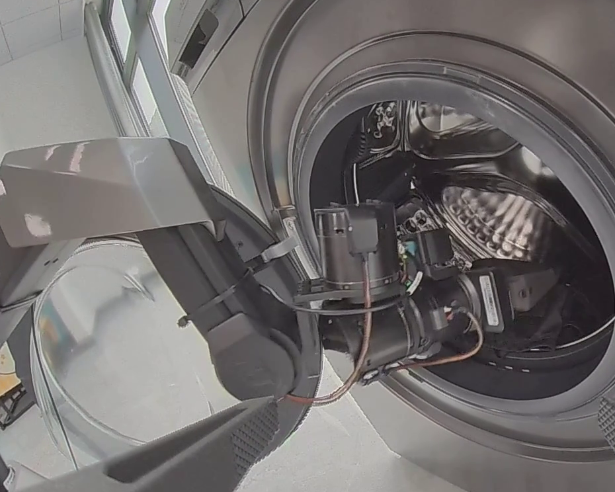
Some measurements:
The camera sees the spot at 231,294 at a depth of 23 centimeters.
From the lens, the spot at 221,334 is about 23 centimeters away.
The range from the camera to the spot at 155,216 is 21 centimeters.
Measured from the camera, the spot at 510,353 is 32 centimeters away.
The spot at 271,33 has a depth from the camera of 25 centimeters.
